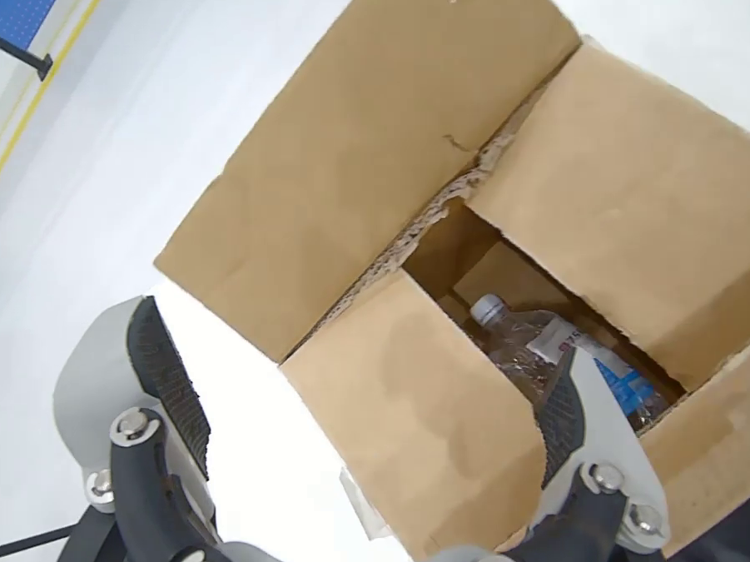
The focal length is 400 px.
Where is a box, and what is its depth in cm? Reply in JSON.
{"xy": [450, 147], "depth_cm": 27.4}
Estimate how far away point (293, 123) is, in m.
0.260
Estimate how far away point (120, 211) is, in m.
1.743
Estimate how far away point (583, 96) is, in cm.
25.3
